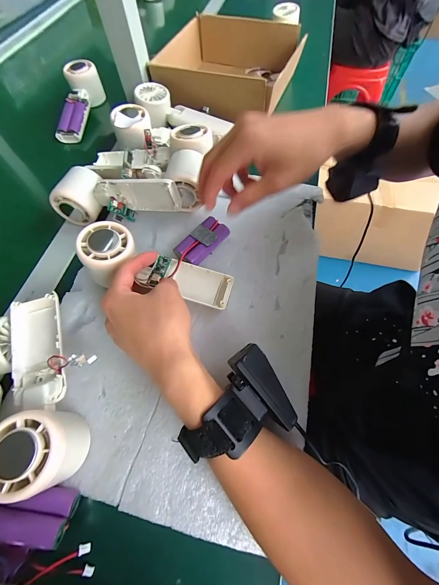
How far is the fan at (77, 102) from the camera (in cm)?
46.7
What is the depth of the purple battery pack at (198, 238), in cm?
31.3
